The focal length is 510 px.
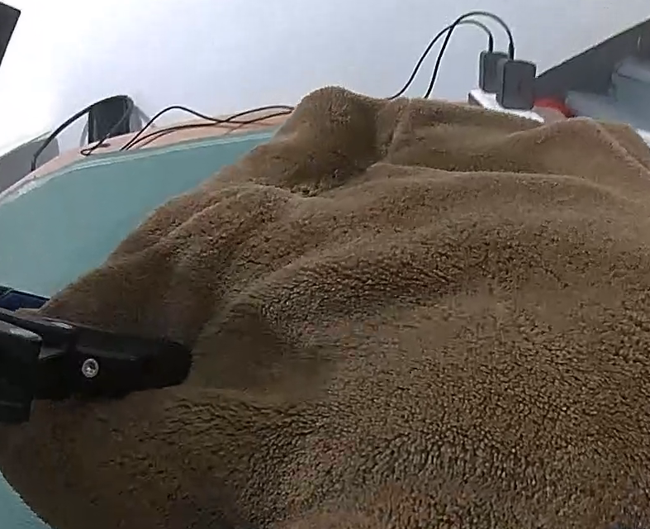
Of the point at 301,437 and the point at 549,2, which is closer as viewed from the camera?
the point at 301,437

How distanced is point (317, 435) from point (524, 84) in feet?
1.981

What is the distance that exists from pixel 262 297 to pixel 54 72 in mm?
2666

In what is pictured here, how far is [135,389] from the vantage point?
0.444ft

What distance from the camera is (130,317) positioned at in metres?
0.155

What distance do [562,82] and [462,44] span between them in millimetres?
438

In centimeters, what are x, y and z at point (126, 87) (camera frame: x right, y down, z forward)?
(-94.6, -87.6, 219.1)

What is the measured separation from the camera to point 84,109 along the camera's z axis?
7.321 ft

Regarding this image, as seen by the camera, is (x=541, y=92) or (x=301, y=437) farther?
(x=541, y=92)

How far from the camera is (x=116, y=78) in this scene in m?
2.180

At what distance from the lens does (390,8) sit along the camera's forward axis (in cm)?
188.9

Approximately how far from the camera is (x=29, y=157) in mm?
2236

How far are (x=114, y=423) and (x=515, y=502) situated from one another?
0.358 feet

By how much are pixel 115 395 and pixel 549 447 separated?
116 millimetres

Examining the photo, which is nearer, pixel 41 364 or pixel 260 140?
pixel 41 364

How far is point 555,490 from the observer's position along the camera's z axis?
0.300ft

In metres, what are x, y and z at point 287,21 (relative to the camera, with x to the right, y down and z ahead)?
(-0.198, -1.030, 1.979)

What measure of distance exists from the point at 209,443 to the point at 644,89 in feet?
6.446

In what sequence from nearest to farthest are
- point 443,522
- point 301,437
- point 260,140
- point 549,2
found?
point 443,522, point 301,437, point 260,140, point 549,2

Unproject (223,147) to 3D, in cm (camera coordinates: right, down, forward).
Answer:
(-13.5, -15.6, 64.9)

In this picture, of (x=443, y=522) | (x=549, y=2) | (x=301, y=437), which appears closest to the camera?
(x=443, y=522)

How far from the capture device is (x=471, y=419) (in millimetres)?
105

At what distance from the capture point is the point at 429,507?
3.67 inches
